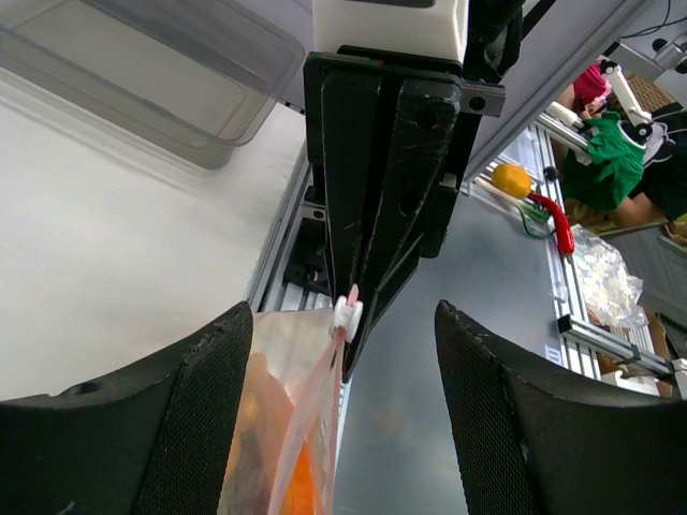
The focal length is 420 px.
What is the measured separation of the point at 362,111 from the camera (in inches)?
5.64

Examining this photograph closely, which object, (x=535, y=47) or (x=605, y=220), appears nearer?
(x=535, y=47)

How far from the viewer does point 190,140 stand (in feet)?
1.71

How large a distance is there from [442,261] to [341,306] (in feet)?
1.81

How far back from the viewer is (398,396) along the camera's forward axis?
53.0 cm

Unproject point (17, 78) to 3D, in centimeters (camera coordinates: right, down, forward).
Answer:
(-41.1, -22.7, 51.8)

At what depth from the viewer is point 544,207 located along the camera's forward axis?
2.973ft

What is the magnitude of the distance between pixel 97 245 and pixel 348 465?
367 mm

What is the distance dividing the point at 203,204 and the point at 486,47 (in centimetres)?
43.3

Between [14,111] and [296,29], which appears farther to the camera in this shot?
[296,29]

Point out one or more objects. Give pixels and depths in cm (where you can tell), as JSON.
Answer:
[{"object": "bag", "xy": [284, 420]}, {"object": "slider", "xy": [346, 313], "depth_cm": 16.6}]

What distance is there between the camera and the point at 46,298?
0.41 metres

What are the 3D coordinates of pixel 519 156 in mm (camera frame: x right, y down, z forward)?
(418, -255, 1016)

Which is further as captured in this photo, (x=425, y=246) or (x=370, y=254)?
(x=425, y=246)

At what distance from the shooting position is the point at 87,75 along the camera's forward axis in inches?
19.23

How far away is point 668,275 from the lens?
3.12 m

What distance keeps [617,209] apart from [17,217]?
1.55 meters

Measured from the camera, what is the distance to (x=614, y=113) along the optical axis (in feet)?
4.06
